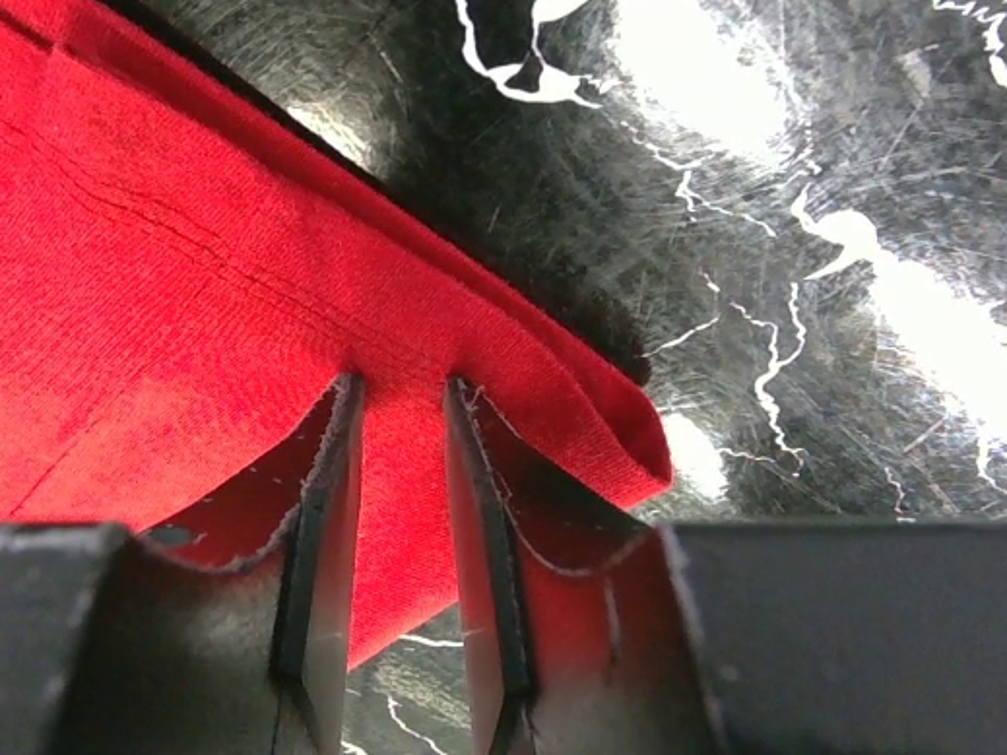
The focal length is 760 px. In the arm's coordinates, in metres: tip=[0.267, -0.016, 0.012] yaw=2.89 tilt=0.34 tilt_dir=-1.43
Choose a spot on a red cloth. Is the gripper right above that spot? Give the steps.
Red cloth: at (78, 280)
Spot straight below the gripper: (402, 396)
Gap right in the image ≈ -0.061 m
Gap up in the image ≈ 0.024 m
Image right, in the arm's axes = (cos(yaw), sin(yaw)) = (cos(2.89), sin(2.89)) = (-0.969, 0.249)
Image up, in the arm's axes = (-sin(yaw), cos(yaw)) = (-0.249, -0.969)
Move = gap right × image right + gap up × image up = -0.061 × (-0.969, 0.249) + 0.024 × (-0.249, -0.969) = (0.053, -0.038) m
New position = tip + move = (0.267, -0.016) + (0.053, -0.038) = (0.320, -0.054) m
Length of the move = √(0.053² + (-0.038)²) = 0.065 m
Lined up (within 0.02 m)? 0.065 ≥ 0.02, so no
